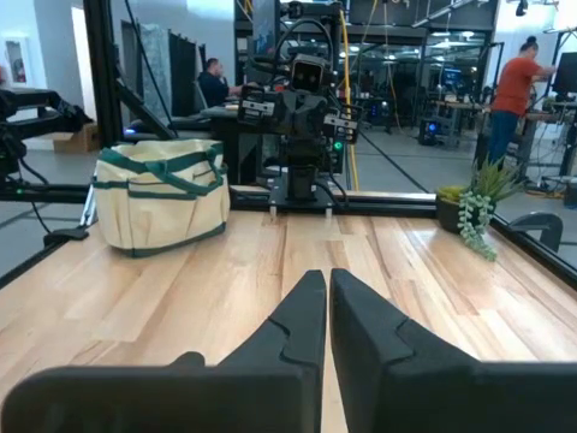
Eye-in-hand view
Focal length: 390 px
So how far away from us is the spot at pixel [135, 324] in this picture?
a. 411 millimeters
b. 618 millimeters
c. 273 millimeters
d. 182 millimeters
a
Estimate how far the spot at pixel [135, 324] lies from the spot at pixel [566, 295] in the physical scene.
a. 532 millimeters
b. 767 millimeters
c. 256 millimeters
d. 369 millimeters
a
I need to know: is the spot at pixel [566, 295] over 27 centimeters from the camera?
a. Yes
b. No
a
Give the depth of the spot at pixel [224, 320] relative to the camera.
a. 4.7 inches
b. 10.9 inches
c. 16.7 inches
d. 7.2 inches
c
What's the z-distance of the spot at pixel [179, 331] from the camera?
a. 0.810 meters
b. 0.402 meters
b
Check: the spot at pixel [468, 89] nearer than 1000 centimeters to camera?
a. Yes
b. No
a
